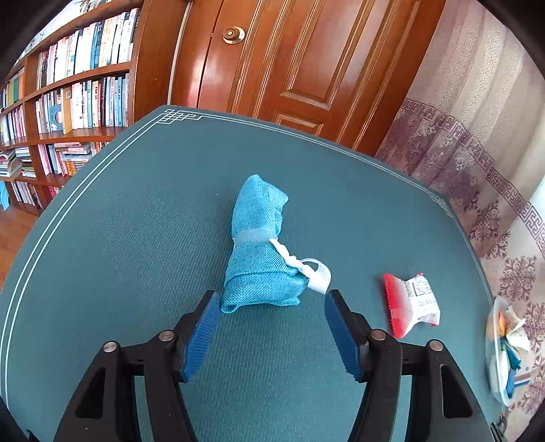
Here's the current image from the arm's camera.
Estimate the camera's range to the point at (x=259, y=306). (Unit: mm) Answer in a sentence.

From the lens, the point at (x=259, y=306) is about 148 millimetres away.

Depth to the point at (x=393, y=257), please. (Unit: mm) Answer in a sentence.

The camera's distance to the point at (x=393, y=257) comes out to 225 millimetres.

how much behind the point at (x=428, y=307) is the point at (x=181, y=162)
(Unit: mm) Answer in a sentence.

Along the optical axis, the point at (x=181, y=162) is offset behind the point at (x=428, y=307) by 72 millimetres.

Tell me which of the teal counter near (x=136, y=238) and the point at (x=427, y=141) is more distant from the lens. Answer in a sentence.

Ranking the teal counter near (x=136, y=238) and the point at (x=427, y=141) by depth, the farther comes out as the point at (x=427, y=141).

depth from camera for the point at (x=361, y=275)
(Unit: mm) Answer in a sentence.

The distance from the camera to the point at (x=361, y=275) is 194 millimetres.

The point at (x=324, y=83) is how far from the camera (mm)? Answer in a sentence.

The camera's distance to the point at (x=324, y=83) comes out to 566 millimetres.

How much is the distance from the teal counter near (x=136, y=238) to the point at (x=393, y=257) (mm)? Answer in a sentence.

The 3D distance between the teal counter near (x=136, y=238) and the point at (x=393, y=257) comes to 273 millimetres.

